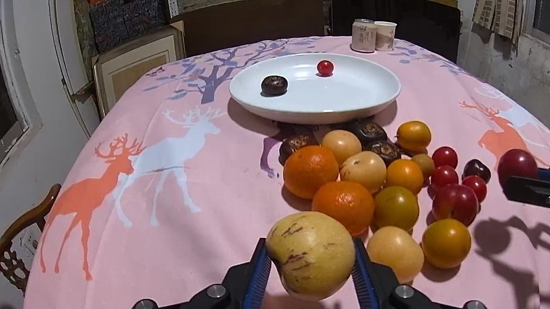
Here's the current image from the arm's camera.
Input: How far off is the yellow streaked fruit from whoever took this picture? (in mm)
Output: 93 mm
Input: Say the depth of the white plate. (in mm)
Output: 268 mm
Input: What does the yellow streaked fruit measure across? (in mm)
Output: 34 mm
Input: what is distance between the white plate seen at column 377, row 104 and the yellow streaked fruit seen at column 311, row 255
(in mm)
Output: 227 mm
